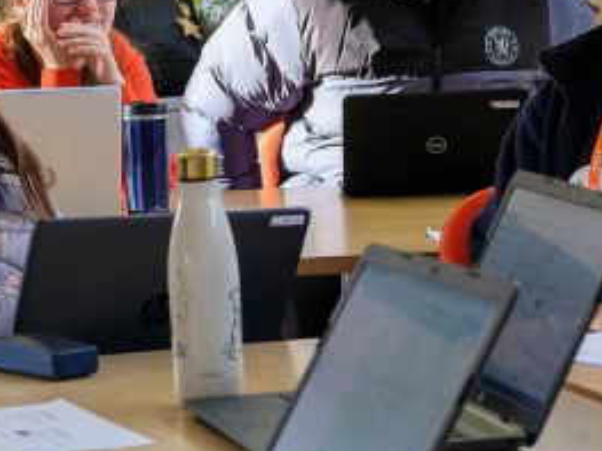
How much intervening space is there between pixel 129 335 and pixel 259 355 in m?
0.16

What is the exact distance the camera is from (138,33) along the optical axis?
5.11 metres

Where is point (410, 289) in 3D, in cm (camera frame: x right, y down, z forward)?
(8, 5, 144)

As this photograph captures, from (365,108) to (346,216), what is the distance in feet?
0.82

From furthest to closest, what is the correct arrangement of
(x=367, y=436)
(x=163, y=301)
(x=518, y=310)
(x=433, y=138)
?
(x=433, y=138) > (x=163, y=301) > (x=518, y=310) > (x=367, y=436)

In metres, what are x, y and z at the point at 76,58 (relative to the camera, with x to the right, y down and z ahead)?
(-0.45, -0.34, 3.76)

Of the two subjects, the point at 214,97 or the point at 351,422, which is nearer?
the point at 351,422

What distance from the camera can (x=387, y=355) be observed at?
143 centimetres

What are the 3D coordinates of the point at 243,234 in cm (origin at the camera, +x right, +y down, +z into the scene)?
(-7, 1, 222)

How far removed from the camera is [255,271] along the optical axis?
7.48 feet

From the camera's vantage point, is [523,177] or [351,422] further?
[523,177]

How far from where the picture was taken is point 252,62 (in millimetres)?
4170

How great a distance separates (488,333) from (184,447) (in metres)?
0.53

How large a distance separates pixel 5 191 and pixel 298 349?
632 millimetres

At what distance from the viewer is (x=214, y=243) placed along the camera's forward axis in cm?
194

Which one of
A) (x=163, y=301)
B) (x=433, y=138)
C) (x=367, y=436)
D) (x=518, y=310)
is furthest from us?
(x=433, y=138)

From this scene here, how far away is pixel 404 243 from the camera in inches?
120

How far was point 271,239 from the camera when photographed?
225 centimetres

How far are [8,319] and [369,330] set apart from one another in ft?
3.53

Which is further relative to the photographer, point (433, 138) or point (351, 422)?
point (433, 138)

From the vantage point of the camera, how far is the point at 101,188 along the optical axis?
9.78 ft

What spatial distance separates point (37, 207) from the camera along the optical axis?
107 inches

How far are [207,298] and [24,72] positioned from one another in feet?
6.64
